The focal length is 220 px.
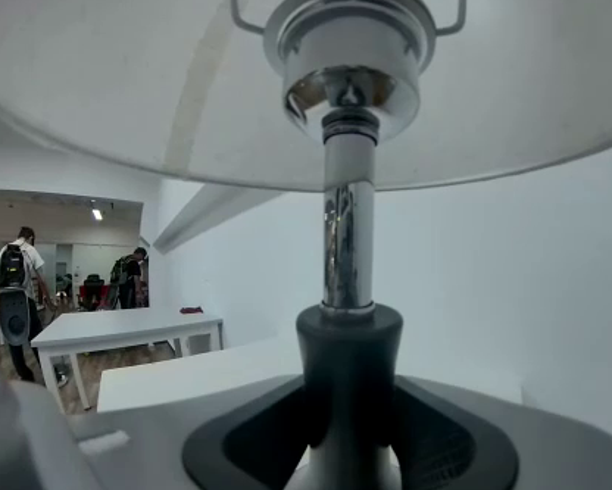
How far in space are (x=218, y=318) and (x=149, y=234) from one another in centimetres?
255.2

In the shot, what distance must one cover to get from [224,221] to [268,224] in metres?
0.49

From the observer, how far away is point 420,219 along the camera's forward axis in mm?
447

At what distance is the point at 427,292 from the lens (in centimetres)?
41.8

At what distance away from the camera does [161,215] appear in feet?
8.10

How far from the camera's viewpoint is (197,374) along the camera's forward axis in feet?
1.63

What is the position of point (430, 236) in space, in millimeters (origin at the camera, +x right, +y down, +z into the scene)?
(263, -23, 426)

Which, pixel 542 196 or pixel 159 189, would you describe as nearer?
pixel 542 196

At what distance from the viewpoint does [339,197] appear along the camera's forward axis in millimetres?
78

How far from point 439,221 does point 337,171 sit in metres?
0.43

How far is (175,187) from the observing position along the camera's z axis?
1.88m

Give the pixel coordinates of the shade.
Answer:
(525, 59)

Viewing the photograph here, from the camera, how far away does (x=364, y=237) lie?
0.08 meters

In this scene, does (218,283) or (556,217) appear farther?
(218,283)

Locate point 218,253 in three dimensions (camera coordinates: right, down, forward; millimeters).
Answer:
(-524, 47, 1326)

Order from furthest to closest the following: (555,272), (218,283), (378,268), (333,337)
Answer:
(218,283)
(378,268)
(555,272)
(333,337)

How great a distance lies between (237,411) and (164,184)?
124.49 inches

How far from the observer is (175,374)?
0.49 meters
